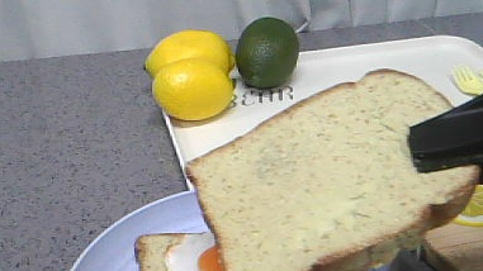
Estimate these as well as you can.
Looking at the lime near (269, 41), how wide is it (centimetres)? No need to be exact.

about 6 centimetres

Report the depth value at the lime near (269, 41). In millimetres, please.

about 625 millimetres

